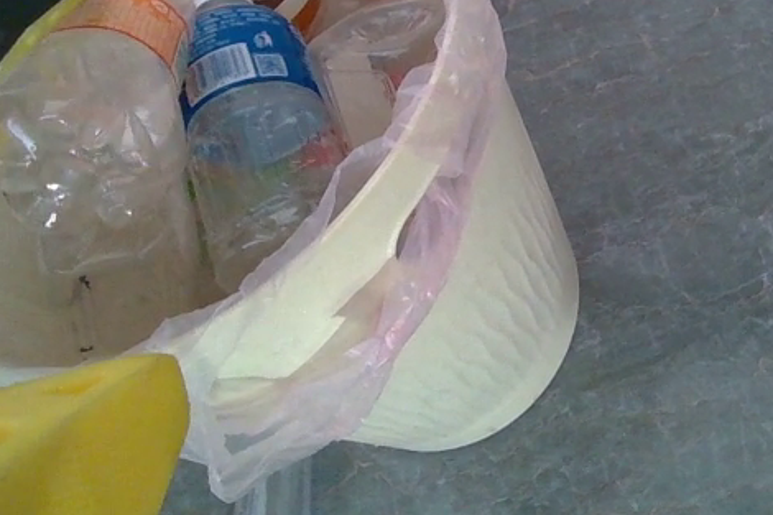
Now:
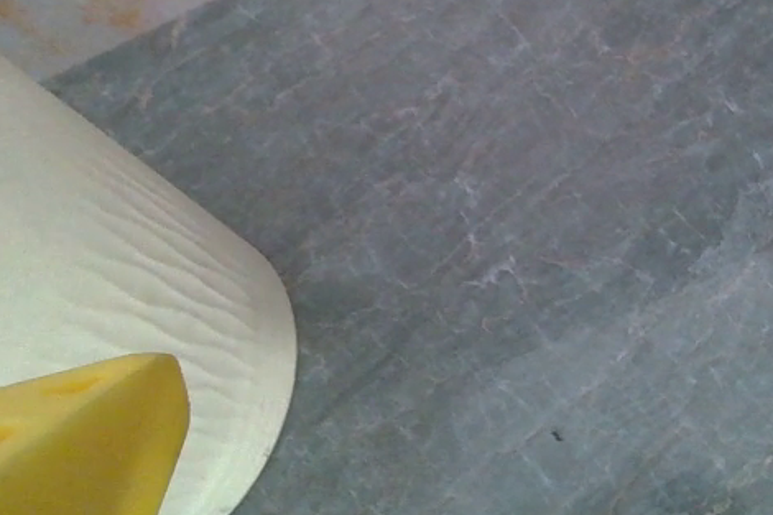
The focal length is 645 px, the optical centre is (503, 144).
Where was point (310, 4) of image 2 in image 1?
[644, 5]
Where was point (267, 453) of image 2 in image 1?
[535, 398]
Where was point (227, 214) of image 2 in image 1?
hidden
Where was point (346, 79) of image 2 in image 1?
[667, 88]
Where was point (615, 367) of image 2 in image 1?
out of view
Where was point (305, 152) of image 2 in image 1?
[615, 144]
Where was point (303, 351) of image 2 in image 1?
[581, 322]
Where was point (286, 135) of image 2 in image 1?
[601, 123]
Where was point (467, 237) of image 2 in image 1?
[761, 276]
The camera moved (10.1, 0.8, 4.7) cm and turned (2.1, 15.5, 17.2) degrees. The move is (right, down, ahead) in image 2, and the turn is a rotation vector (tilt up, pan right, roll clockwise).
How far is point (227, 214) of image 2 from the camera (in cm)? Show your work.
Match in image 1: hidden, so can't triangulate
Estimated depth ~ 48.3 cm
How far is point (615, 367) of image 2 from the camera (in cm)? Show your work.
Match in image 1: out of view, so can't triangulate
Estimated depth ~ 36.5 cm
